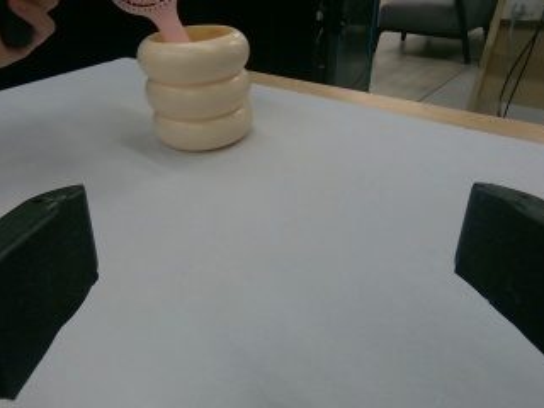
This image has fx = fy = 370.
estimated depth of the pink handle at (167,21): 33 centimetres.
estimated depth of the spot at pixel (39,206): 7 centimetres.
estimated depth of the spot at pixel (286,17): 144 centimetres.
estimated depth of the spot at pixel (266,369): 17 centimetres.
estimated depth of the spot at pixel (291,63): 156 centimetres.
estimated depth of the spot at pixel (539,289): 7 centimetres.
